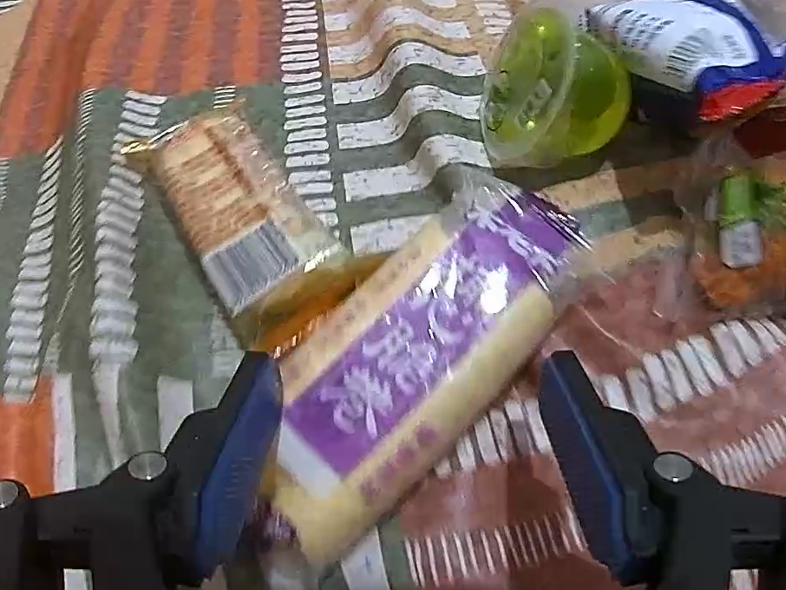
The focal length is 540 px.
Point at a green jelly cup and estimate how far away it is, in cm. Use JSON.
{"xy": [553, 101], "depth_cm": 15.5}
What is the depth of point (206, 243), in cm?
14.8
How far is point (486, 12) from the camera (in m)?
0.24
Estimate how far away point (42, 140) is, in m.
0.21
